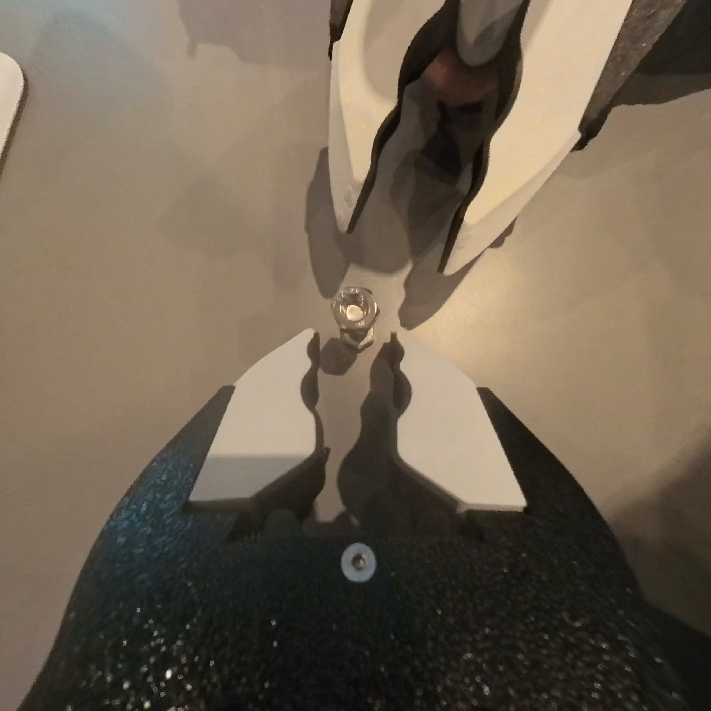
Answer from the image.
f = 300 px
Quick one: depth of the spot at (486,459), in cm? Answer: 7.2 cm.
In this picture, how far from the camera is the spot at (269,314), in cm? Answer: 15.9 cm.
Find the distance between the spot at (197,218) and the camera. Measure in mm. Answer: 170 mm.
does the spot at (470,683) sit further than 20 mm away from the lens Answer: Yes.
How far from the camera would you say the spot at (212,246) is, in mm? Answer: 166 mm.
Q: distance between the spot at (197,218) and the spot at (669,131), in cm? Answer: 27.1 cm.
